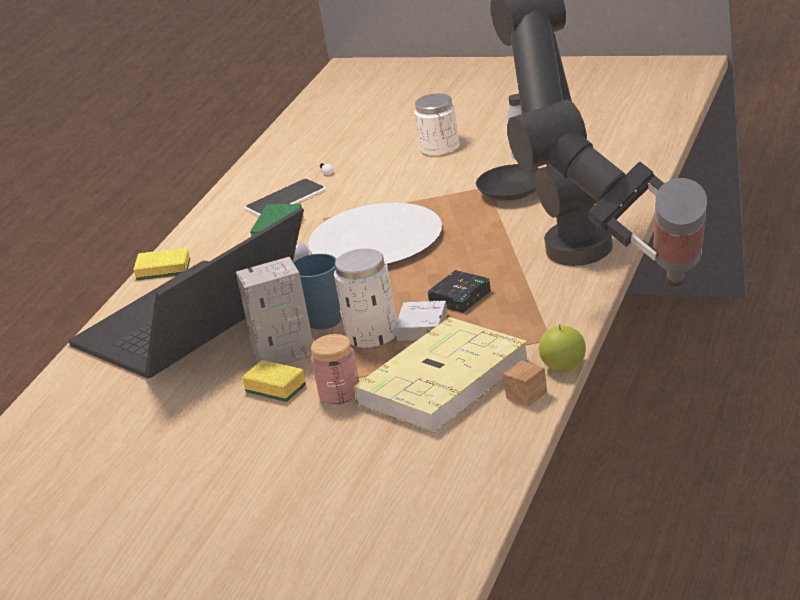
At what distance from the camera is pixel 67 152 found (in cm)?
538.5

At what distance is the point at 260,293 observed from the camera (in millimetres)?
2771

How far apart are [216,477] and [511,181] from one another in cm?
100.8

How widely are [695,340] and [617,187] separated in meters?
1.253

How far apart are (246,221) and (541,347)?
2.868 ft

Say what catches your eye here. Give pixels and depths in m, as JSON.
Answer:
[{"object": "box", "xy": [276, 311], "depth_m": 2.795}, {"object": "block", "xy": [525, 383], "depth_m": 2.605}]

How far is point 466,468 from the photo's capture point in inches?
98.69

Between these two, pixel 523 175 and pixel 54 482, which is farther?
pixel 523 175

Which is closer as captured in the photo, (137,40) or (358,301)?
(358,301)

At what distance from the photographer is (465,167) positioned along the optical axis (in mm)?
3407

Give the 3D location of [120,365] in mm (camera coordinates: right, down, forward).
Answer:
(-477, 112, 2908)

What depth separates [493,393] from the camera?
2672 millimetres

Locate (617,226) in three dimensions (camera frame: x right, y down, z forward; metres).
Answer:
(0.341, -0.115, 2.672)

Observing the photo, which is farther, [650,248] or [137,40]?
[137,40]

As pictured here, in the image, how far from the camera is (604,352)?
3889 millimetres

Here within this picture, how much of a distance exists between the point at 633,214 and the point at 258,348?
30.28 inches

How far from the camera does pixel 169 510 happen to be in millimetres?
2525

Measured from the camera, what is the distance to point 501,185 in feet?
10.826
